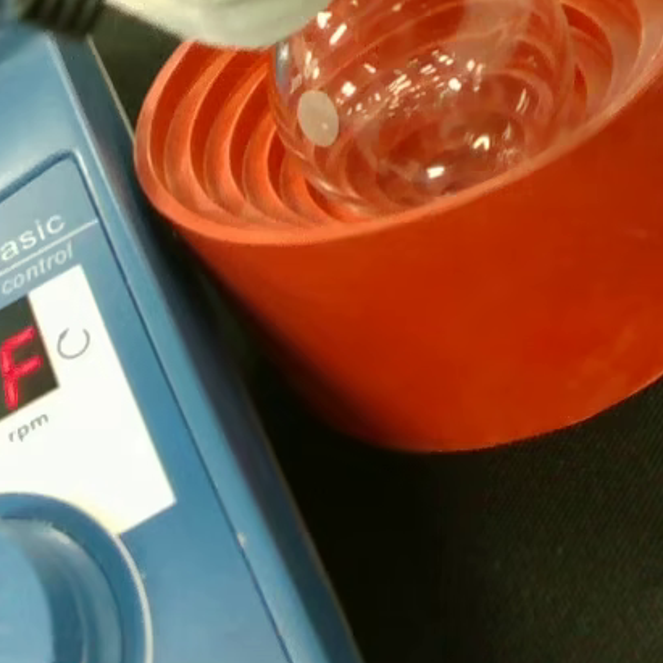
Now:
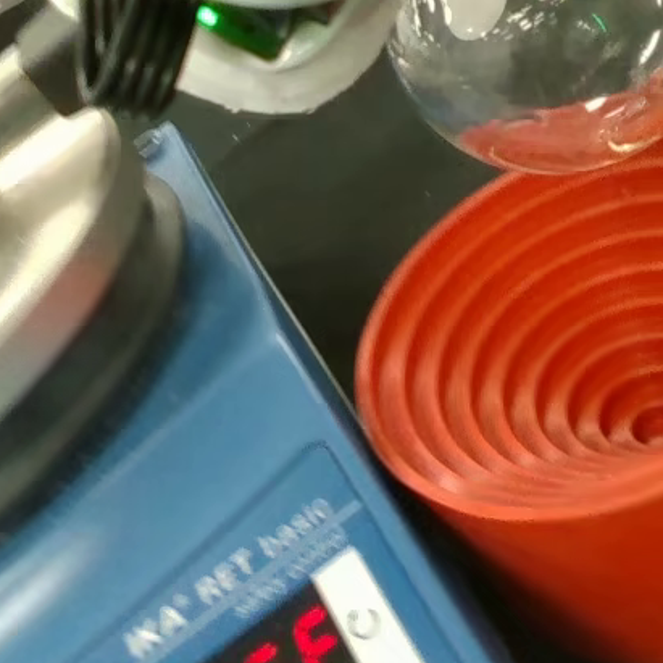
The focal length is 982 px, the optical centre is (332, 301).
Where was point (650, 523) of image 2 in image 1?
[408, 253]
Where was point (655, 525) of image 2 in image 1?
[413, 255]
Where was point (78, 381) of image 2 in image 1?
out of view
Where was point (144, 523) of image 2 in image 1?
out of view
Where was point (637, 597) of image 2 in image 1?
[396, 356]
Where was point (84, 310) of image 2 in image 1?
out of view
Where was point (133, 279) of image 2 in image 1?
out of view
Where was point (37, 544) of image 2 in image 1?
out of view
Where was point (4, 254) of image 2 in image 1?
out of view
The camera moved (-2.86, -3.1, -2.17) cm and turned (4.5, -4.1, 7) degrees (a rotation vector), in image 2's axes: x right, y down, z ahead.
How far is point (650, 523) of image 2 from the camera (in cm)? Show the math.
Match in image 1: (408, 253)
Lens distortion: small
Corrected for the turn = (408, 253) rotated by (-4.5, 4.1, -7) degrees = (477, 317)
Parallax in y = 317 - 523 = -206 px
Pixels from centre = 317 - 301 = 16 px
Depth = (focal length × move down - pixels from centre × move ahead) / parallax = (982 × (-3.1) - 16 × (-2.17)) / (-206) = (-3044.2 - (-34.72)) / (-206) = -3009.48 / (-206) = 14.6 cm
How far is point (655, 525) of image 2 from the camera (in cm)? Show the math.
Match in image 1: (413, 255)
Lens distortion: small
Corrected for the turn = (413, 255) rotated by (-4.5, 4.1, -7) degrees = (482, 318)
Parallax in y = 318 - 525 = -207 px
Pixels from centre = 318 - 301 = 17 px
Depth = (focal length × move down - pixels from centre × move ahead) / parallax = (982 × (-3.1) - 17 × (-2.17)) / (-207) = (-3044.2 - (-36.89)) / (-207) = -3007.31 / (-207) = 14.5 cm
